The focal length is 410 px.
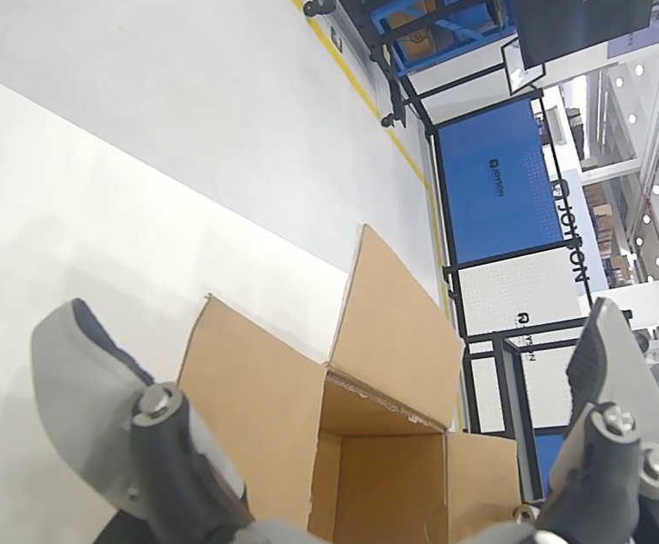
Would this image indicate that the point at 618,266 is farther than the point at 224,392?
Yes

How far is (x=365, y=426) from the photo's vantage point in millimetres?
409

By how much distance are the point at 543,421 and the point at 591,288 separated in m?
1.128

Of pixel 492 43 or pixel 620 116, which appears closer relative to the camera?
pixel 492 43

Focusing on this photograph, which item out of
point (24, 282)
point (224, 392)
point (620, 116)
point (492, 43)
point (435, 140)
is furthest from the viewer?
point (620, 116)

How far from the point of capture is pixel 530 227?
3.104 meters

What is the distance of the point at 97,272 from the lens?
0.341 meters

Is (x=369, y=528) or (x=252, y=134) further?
(x=252, y=134)

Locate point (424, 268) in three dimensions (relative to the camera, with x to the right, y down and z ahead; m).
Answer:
(0.694, -0.026, 2.990)

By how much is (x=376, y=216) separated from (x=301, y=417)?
2.243 metres

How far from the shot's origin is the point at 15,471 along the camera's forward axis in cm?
26.9

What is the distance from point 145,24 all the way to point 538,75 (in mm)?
2794

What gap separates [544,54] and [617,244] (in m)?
3.449

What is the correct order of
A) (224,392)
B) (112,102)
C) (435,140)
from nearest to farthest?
(224,392)
(112,102)
(435,140)

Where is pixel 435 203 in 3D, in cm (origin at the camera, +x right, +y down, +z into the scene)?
(93.0, -60.2, 357.9)

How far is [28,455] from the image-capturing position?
277mm

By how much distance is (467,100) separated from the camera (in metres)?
3.564

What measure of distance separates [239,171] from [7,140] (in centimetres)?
124.2

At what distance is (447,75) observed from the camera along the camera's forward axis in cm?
332.3

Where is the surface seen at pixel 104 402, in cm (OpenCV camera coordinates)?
(-4.4, 2.6, 8.6)

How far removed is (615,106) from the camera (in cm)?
471.6

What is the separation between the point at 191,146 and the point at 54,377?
1.385 metres

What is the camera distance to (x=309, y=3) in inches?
86.46
